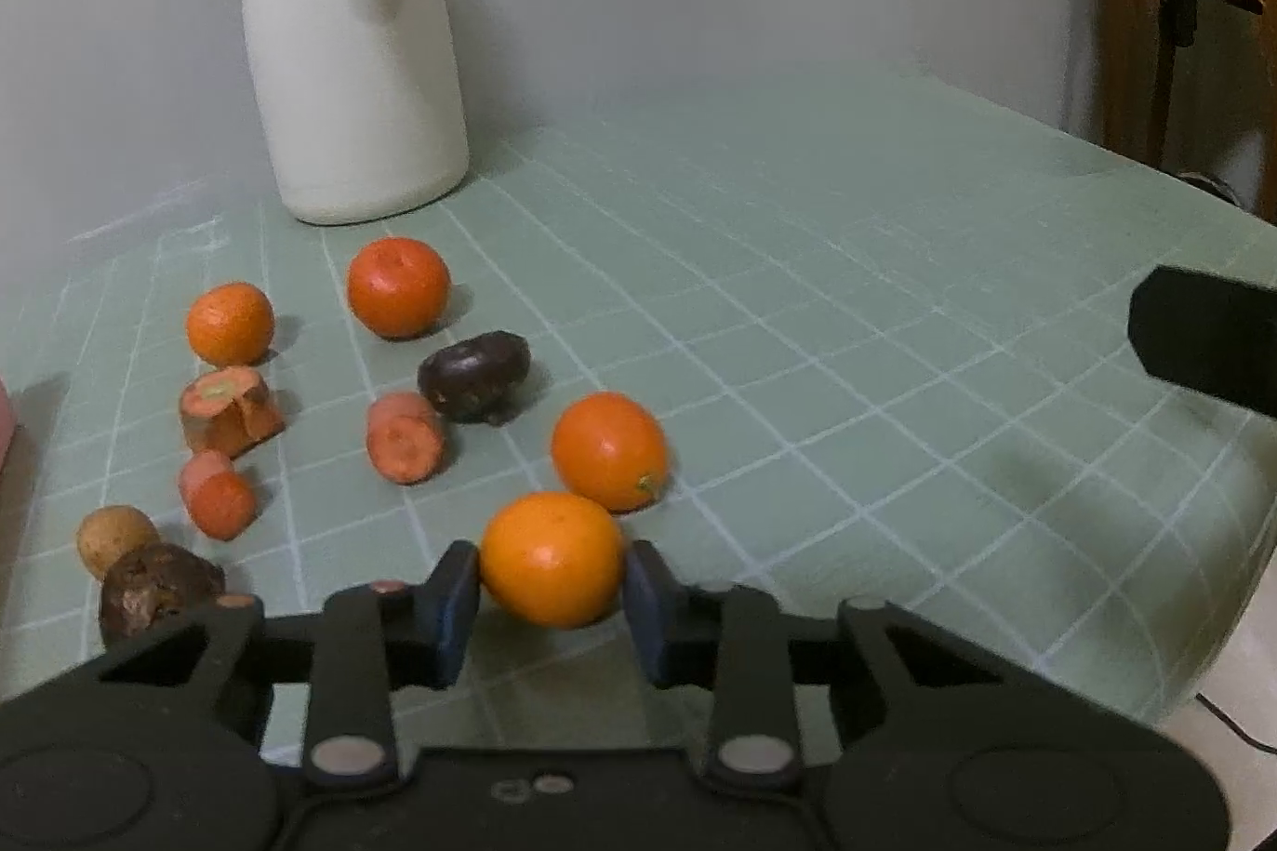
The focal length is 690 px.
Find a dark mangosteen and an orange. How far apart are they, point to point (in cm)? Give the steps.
Dark mangosteen: at (473, 375), depth: about 20.6 cm
Orange: at (552, 556), depth: about 13.9 cm
Offset across the image: about 4.6 cm
Depth offset = 20.6 - 13.9 = 6.7 cm
Distance = sqrt(offset across the image^2 + depth offset^2) = sqrt(4.6^2 + 6.7^2) = 8.1 cm
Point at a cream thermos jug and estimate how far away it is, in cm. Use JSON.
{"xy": [352, 33], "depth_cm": 32.0}
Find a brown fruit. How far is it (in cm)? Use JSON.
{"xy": [149, 589], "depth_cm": 14.2}
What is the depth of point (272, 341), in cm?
28.2
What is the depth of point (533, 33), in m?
0.497
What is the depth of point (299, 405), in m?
0.241
